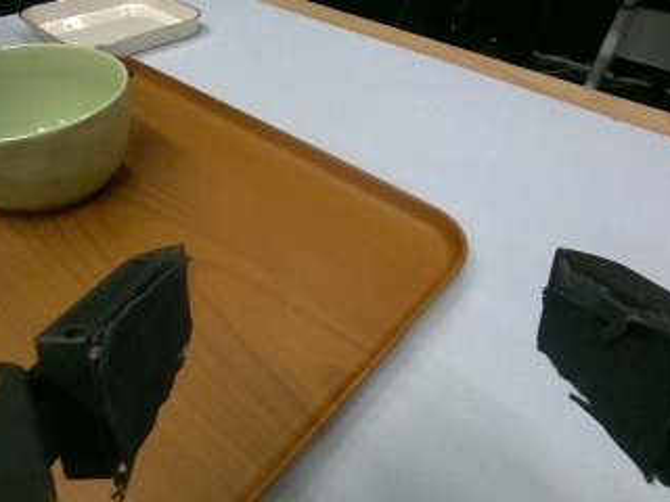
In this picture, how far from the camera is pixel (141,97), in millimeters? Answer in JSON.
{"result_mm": 375}
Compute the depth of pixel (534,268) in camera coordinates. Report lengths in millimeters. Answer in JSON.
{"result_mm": 264}
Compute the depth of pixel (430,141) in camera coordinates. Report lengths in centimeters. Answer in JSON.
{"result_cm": 35.5}
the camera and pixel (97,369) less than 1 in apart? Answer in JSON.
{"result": false}
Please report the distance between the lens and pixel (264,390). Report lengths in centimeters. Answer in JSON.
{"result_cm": 19.8}
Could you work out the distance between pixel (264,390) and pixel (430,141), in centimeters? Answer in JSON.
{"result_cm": 23.8}
